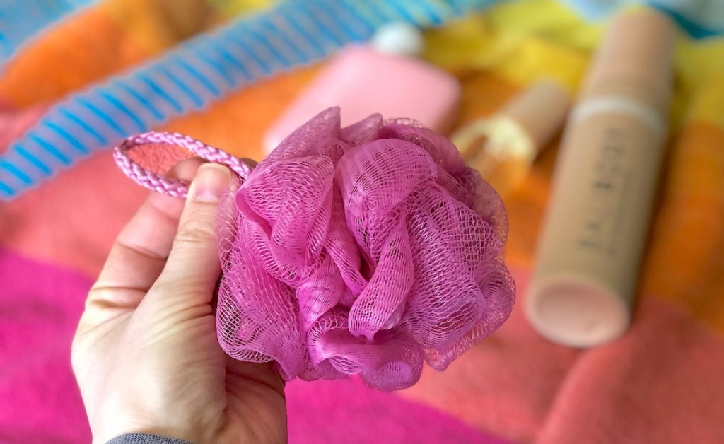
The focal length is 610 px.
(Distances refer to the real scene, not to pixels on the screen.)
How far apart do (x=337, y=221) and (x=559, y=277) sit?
0.27 metres

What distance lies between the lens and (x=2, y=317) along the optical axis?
529 millimetres

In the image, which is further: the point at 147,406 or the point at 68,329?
the point at 68,329

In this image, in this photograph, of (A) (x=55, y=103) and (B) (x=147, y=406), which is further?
(A) (x=55, y=103)

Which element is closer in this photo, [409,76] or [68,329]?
[68,329]

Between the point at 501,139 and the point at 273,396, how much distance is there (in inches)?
14.6

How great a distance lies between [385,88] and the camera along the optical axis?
0.64 metres

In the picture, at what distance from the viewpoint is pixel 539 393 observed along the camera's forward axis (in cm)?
51

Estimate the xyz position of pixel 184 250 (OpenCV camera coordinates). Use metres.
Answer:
(-0.10, 0.02, 0.33)

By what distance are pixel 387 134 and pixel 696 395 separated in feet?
1.20

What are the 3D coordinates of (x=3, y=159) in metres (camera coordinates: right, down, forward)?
(-0.36, -0.06, 0.60)

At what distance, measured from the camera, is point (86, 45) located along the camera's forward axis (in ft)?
2.24

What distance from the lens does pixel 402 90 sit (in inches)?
25.2

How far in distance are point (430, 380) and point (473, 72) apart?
1.23ft

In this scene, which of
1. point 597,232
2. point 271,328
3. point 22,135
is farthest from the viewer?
point 22,135

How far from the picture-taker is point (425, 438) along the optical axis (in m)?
0.49

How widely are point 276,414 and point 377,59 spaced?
0.43 meters

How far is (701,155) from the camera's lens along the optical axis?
0.57m

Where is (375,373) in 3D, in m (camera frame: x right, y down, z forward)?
(0.01, 0.08, 0.30)

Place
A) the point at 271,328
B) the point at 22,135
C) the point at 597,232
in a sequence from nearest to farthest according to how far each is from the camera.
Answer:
the point at 271,328
the point at 597,232
the point at 22,135

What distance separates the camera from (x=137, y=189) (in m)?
0.60

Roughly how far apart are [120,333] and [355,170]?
167mm

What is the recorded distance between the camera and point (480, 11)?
74cm
